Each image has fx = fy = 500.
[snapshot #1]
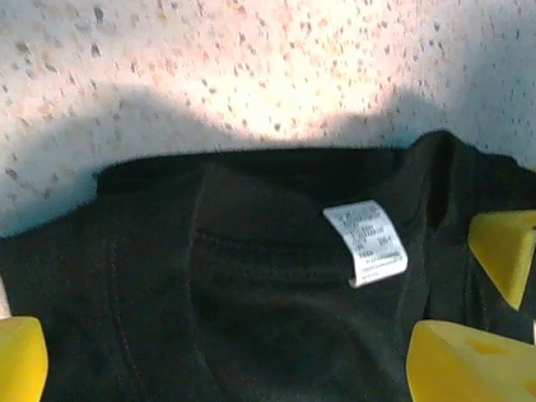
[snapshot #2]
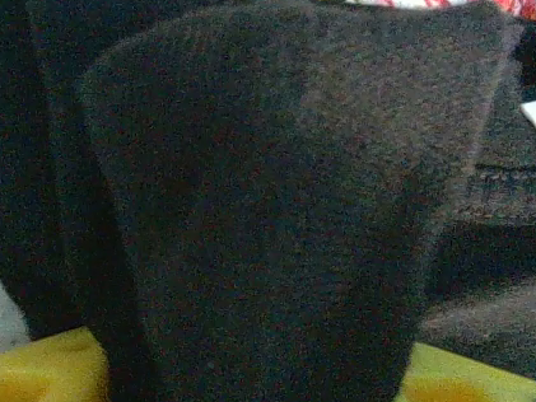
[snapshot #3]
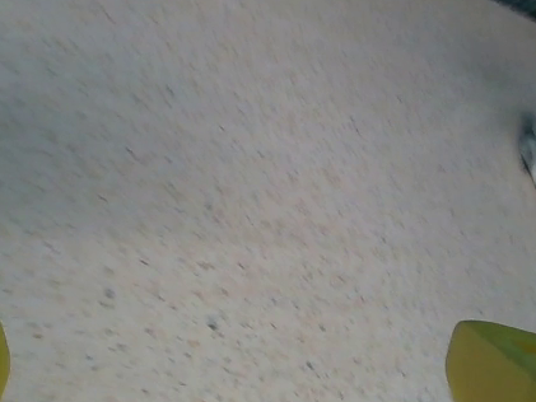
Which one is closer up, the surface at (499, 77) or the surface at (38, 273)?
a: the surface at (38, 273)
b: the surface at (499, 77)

a: the surface at (38, 273)

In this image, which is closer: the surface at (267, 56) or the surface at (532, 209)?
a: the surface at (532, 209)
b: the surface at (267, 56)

b: the surface at (267, 56)

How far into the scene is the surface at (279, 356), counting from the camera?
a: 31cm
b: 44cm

a: 31cm

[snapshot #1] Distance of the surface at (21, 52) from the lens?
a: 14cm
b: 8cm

a: 14cm

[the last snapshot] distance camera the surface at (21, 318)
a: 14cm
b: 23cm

b: 23cm

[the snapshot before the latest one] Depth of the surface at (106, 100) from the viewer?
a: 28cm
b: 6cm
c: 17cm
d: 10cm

b: 6cm

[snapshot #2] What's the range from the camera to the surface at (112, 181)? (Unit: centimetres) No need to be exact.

6cm

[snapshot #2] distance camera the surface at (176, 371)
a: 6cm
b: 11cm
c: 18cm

a: 6cm

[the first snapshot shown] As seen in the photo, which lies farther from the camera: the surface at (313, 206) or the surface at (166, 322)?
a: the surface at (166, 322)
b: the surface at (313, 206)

b: the surface at (313, 206)

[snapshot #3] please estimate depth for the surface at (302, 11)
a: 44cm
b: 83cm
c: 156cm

a: 44cm

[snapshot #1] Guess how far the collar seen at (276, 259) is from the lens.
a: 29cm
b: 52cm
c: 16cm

c: 16cm

